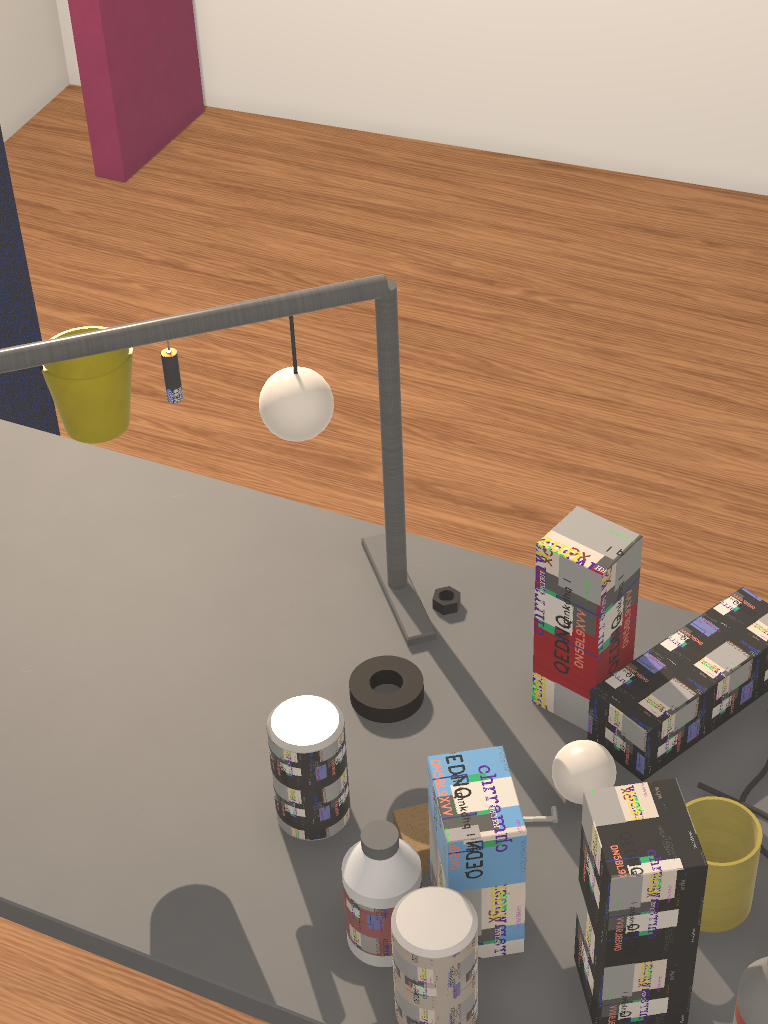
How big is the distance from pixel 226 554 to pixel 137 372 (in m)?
1.845

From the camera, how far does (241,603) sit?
5.880 ft

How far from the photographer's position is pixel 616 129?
412.0cm

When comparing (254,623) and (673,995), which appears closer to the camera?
(673,995)

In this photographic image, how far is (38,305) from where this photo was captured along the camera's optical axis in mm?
3837

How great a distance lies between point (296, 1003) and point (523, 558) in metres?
1.784

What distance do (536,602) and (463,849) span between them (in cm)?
29.9

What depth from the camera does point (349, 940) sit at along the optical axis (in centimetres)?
146.0

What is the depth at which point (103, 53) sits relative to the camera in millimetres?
4016

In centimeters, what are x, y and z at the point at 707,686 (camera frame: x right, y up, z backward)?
(29.0, -15.7, -159.1)

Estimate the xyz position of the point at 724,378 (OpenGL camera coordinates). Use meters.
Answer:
(0.681, 0.267, -3.546)

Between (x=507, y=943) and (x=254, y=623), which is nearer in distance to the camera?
(x=507, y=943)

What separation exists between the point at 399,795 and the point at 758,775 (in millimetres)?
322

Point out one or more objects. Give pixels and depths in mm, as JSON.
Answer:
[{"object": "hex key", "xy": [544, 818], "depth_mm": 1560}]

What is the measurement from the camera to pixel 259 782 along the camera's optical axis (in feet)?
5.280

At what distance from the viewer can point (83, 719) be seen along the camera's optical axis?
5.502 ft

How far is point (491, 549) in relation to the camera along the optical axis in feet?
10.424

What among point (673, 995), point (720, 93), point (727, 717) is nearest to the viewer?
point (673, 995)
